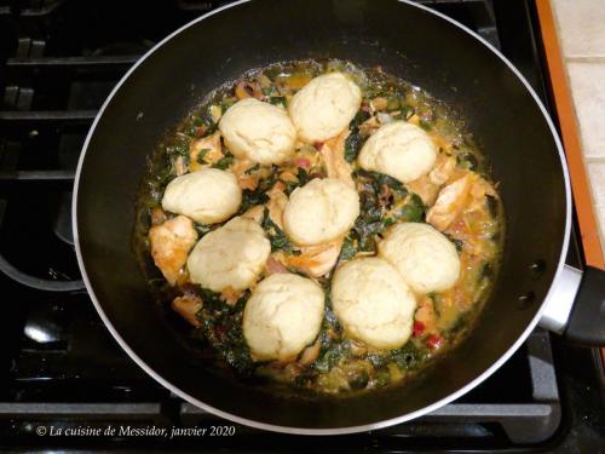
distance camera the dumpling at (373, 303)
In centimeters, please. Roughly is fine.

49 cm

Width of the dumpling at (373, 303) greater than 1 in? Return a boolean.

true

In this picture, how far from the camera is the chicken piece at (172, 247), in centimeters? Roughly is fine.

54 cm

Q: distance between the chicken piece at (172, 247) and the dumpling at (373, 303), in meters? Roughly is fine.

0.14 m

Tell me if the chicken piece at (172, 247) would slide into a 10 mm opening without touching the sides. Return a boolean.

false

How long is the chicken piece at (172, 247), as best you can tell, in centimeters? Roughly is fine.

4 cm

